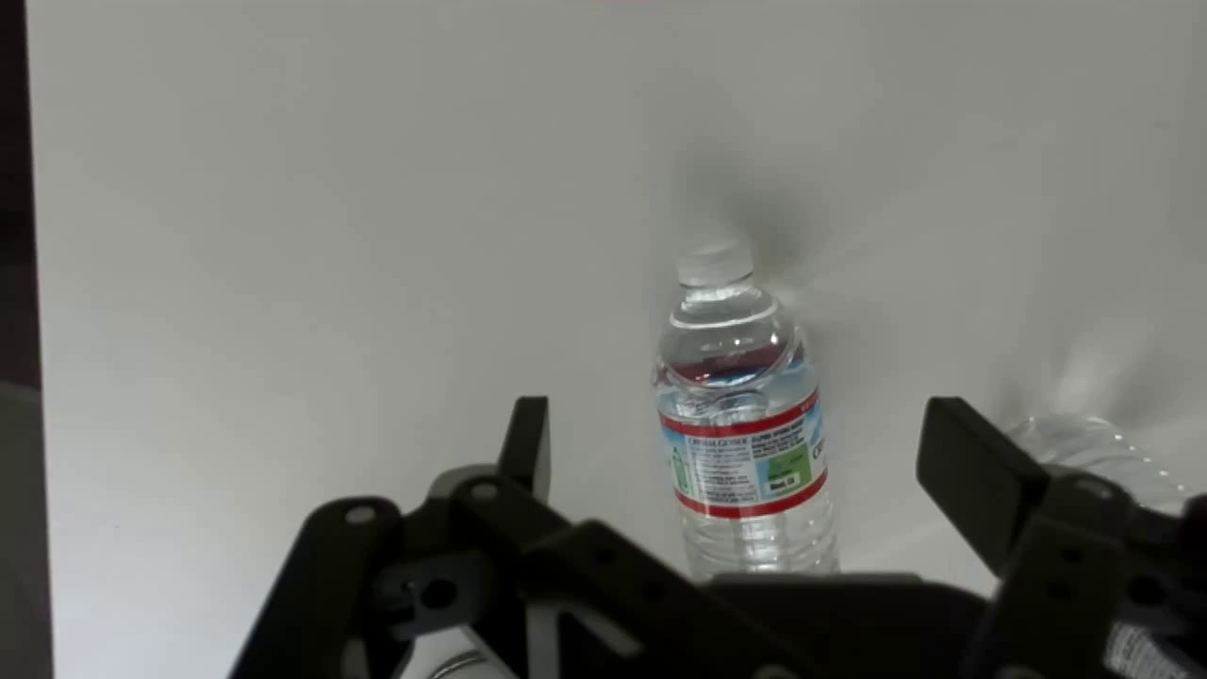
Input: Quick check: width of the cap @ (714, 262) in m? Digits only.
Output: 0.031
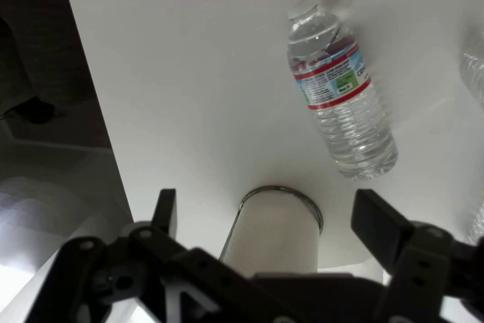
Input: Quick check: width of the label @ (330, 84) in m? Digits only.
Output: 0.040
